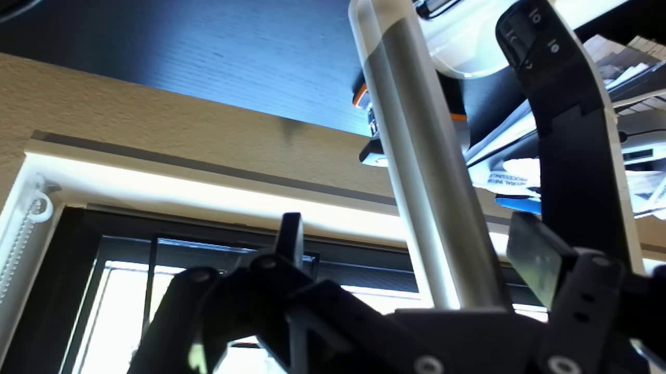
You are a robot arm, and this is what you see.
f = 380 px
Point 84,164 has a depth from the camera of 46.1 centimeters.
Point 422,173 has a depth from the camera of 16.0 centimeters.
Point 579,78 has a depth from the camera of 24.5 centimeters.
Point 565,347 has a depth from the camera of 7.3 centimeters.
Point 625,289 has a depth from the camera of 11.0 centimeters.
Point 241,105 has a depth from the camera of 42.4 centimeters.
